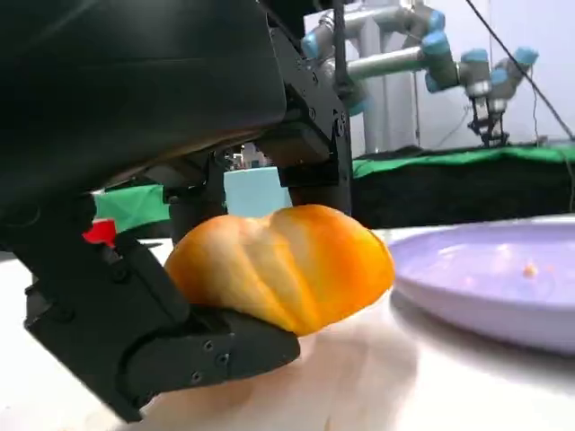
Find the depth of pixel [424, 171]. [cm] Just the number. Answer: 74.3
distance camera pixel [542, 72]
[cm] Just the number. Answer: 164.4
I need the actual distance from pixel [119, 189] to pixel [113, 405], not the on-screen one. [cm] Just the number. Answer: 104.5
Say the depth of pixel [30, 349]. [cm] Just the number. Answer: 19.2
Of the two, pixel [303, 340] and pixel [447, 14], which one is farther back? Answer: pixel [447, 14]
